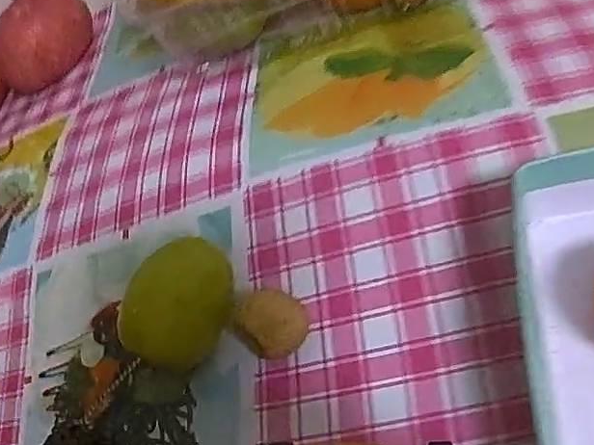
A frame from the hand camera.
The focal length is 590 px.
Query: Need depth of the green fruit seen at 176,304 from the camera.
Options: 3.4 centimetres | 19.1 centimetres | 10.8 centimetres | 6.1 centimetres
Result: 19.1 centimetres
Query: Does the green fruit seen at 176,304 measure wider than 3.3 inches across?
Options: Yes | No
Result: No
